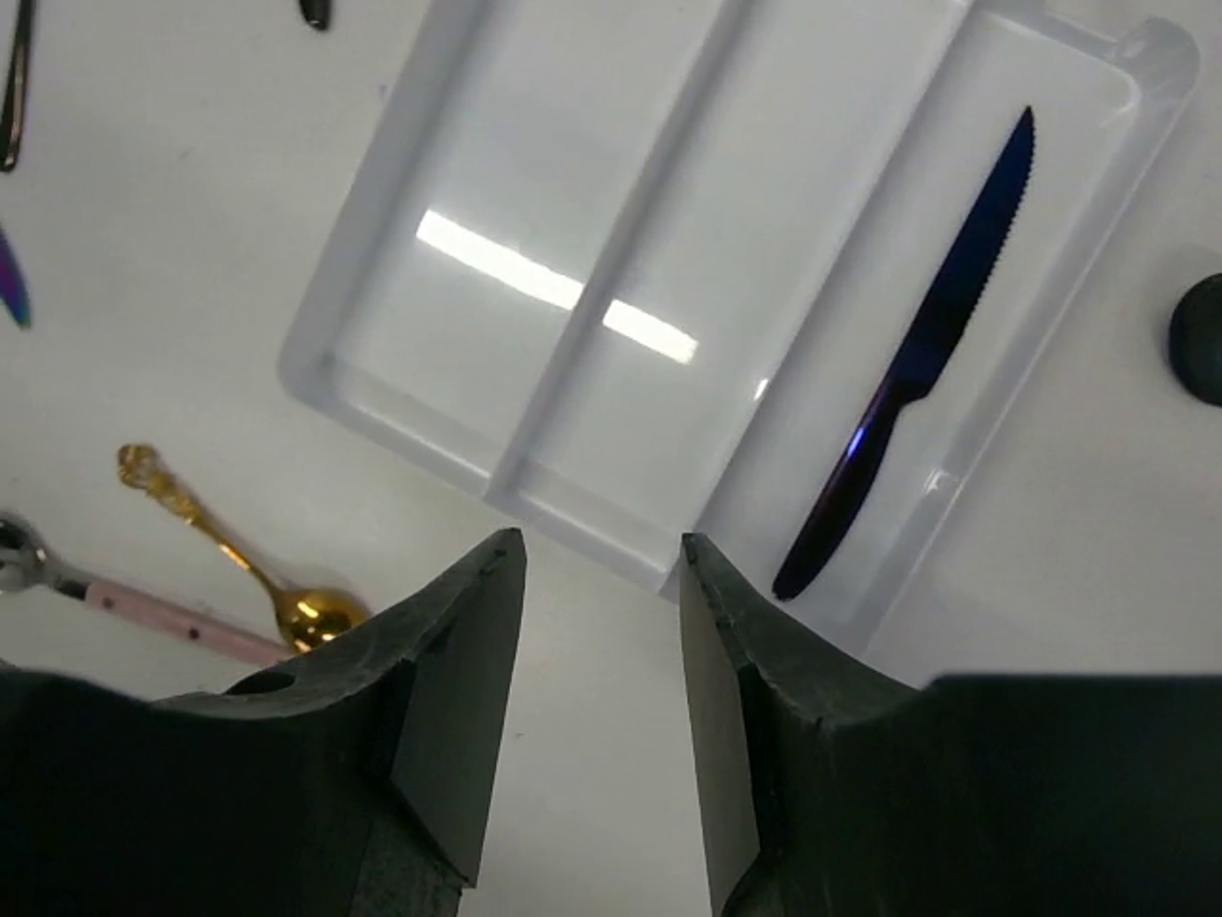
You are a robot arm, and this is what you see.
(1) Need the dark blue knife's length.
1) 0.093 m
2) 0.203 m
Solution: 2
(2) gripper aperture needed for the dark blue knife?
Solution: 0.019 m.
